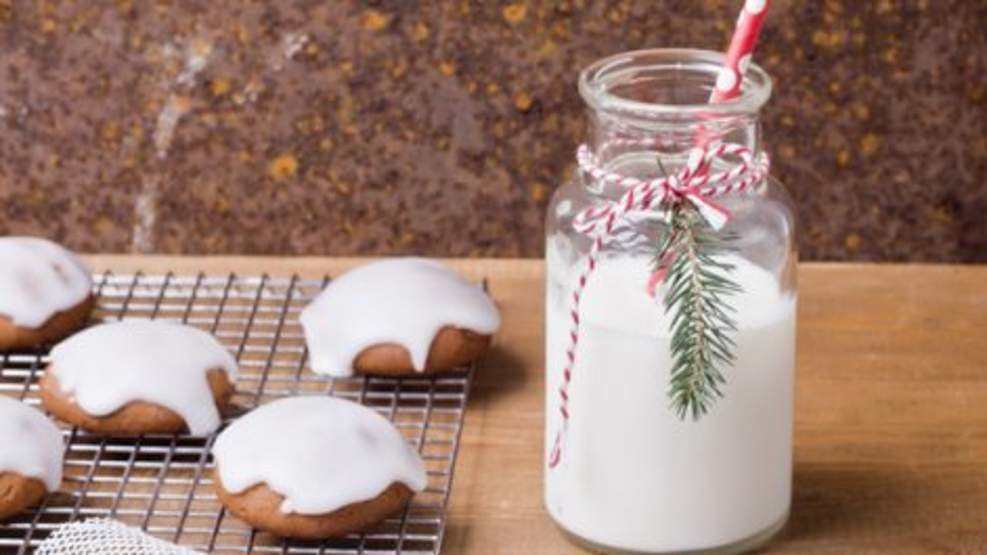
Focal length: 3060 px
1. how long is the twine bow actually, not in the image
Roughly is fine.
4 inches.
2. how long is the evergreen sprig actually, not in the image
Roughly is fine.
3 inches.
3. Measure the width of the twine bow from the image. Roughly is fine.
2 inches.
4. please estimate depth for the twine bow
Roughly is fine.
37 inches.
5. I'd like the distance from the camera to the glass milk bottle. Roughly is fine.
38 inches.
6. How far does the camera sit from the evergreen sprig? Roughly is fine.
37 inches.
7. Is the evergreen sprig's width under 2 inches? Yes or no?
Yes.
